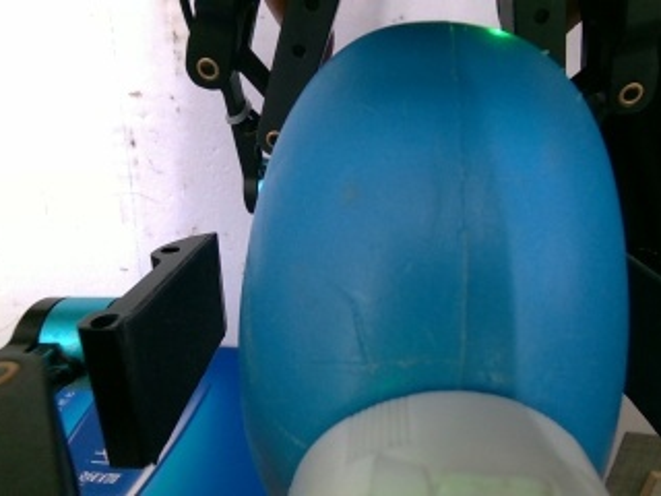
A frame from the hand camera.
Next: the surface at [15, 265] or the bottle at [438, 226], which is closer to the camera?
bottle at [438, 226]
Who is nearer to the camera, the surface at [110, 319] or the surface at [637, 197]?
surface at [110, 319]
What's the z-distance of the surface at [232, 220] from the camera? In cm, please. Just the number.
32.0
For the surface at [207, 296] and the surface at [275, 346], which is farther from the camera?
surface at [207, 296]
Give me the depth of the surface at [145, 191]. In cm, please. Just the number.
31.7
